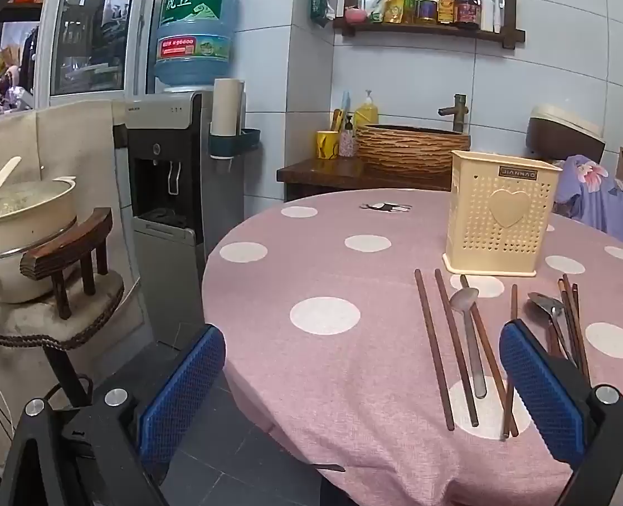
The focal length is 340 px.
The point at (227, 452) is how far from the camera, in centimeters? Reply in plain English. Estimated at 88.0 cm.
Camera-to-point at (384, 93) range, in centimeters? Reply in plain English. It's about 125.9 cm away.
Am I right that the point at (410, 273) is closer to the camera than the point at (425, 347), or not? No
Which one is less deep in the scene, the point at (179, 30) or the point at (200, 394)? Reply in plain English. The point at (200, 394), it seems.
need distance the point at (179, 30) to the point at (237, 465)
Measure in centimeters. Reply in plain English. Just about 127.7 cm.
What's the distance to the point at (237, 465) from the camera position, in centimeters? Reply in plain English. About 84.1 cm.
